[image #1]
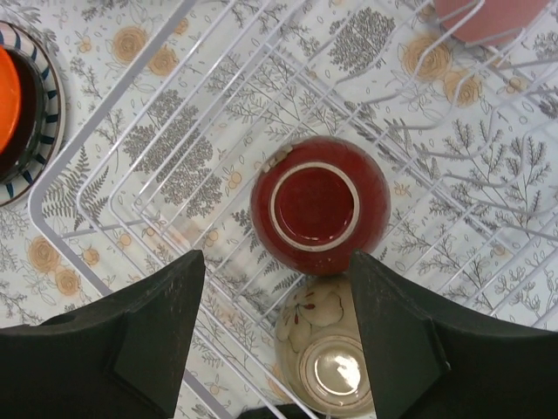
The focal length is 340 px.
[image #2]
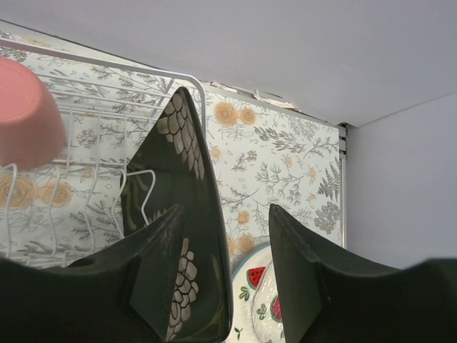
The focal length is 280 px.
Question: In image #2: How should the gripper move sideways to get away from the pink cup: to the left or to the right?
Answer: right

